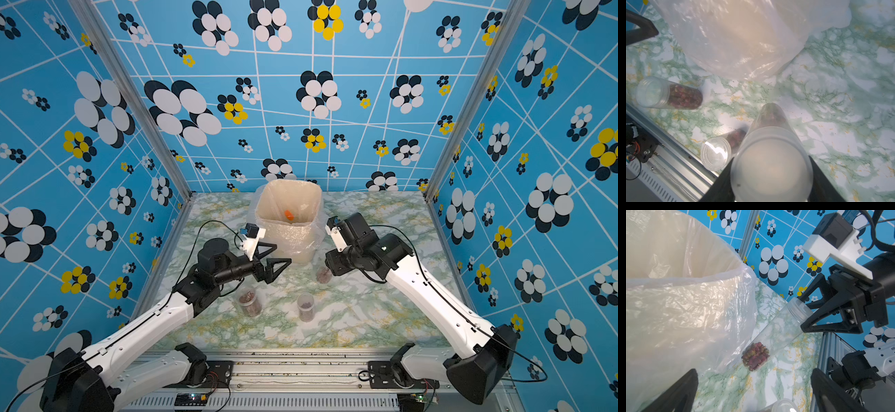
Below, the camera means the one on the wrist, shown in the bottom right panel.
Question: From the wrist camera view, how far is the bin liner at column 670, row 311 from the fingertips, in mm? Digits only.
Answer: 79

